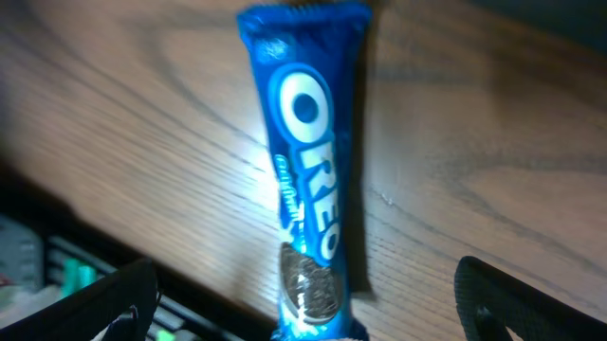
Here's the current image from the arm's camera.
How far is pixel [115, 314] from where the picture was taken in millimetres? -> 77 mm.
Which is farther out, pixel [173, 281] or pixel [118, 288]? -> Pixel [173, 281].
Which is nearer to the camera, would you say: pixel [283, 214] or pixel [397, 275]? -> Pixel [283, 214].
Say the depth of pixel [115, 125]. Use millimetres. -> 212 mm.
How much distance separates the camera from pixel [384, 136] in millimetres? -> 164 mm.
